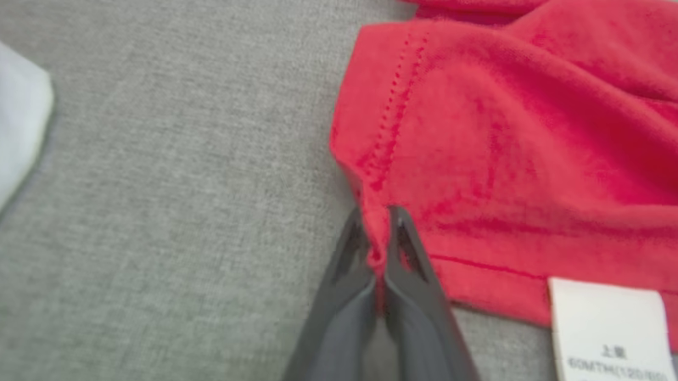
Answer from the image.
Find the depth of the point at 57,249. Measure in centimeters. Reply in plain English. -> It's 9.4 cm away.
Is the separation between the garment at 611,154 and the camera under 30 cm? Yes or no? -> Yes.
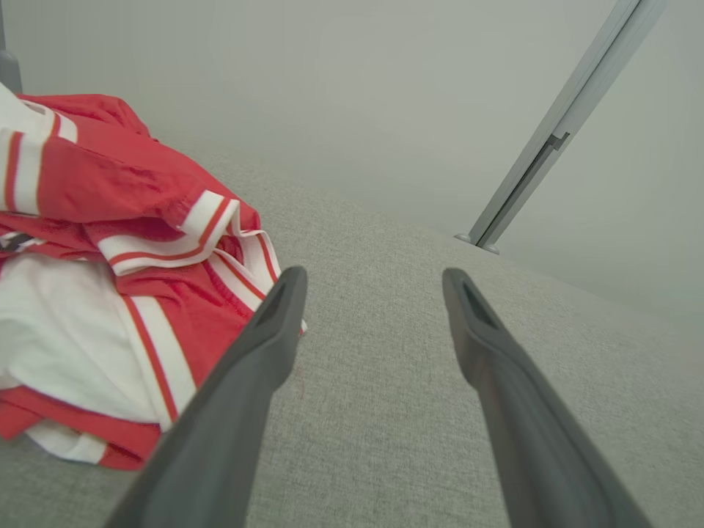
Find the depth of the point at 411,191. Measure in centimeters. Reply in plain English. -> It's 71.3 cm away.
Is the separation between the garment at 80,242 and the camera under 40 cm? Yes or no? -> Yes.
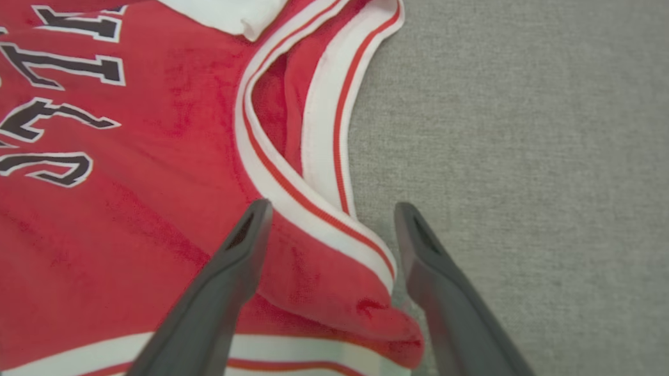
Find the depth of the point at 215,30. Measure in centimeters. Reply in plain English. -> It's 15.0 cm away.
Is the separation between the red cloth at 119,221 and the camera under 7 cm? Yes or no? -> No.
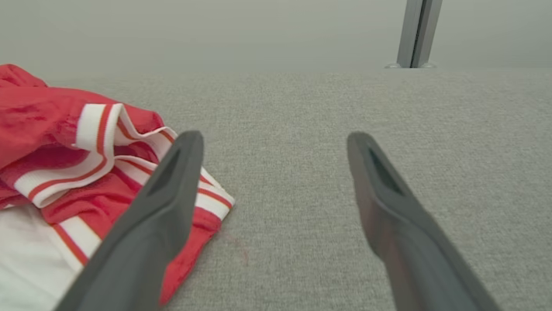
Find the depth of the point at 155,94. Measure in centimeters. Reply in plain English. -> It's 38.7 cm away.
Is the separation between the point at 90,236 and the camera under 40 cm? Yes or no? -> Yes.
